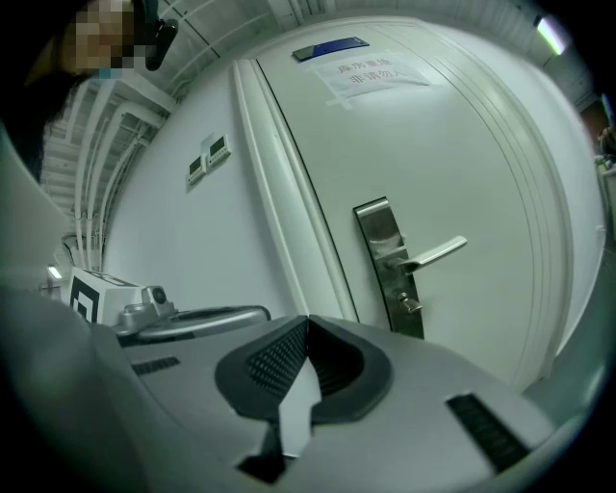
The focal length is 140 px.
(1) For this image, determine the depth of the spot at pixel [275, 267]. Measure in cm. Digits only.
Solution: 31.7
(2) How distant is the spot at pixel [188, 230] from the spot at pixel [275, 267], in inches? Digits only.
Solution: 13.8
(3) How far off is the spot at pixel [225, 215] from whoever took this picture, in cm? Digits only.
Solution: 35.5
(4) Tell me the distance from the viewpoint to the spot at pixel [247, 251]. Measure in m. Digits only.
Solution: 0.336
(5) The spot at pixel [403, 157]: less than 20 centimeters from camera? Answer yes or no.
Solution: no
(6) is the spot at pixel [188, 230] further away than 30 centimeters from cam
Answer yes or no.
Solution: yes
